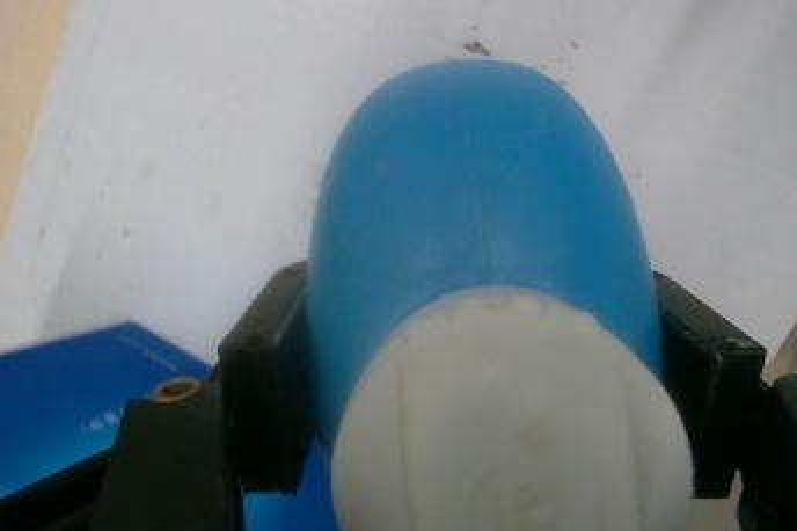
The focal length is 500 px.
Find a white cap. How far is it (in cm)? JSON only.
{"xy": [510, 453], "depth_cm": 5.4}
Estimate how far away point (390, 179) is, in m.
0.082
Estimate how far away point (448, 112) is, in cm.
8.7
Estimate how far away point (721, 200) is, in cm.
28.5
